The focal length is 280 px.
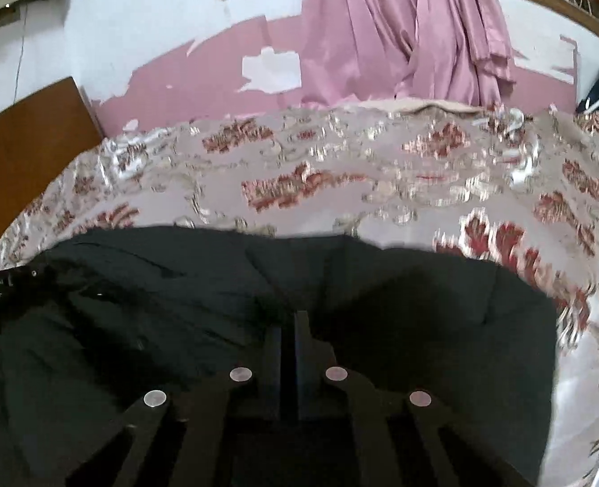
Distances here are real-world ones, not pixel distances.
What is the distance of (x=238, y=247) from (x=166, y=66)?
1.063 metres

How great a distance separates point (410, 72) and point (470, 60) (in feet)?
0.649

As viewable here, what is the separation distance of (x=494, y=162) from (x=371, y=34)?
0.493m

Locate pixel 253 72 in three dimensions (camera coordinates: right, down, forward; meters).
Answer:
(-0.149, -0.592, 0.805)

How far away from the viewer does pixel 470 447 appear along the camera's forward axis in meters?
0.044

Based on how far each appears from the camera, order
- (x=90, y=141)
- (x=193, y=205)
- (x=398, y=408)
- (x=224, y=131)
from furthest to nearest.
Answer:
(x=90, y=141) > (x=224, y=131) > (x=193, y=205) > (x=398, y=408)

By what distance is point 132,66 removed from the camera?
83.0 cm

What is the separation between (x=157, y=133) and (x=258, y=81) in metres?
0.386

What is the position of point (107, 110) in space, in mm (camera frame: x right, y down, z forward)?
(-942, -679, 996)

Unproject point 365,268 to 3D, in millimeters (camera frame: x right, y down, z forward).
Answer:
(37, 14, 152)

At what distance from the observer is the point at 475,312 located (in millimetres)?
119

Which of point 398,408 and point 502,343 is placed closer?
point 398,408

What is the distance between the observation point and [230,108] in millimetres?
913

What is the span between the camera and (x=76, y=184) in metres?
0.772

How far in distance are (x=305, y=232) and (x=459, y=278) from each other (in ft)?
0.492

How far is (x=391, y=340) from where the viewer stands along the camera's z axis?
121mm

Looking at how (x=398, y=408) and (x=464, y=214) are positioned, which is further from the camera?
(x=464, y=214)

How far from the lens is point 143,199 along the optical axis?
371 millimetres

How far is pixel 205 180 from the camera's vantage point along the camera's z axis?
0.411 metres

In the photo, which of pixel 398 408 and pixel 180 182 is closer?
pixel 398 408

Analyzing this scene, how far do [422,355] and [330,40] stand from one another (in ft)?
2.779

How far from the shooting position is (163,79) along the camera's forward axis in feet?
2.844

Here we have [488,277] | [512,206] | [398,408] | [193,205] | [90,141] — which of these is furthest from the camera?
[90,141]
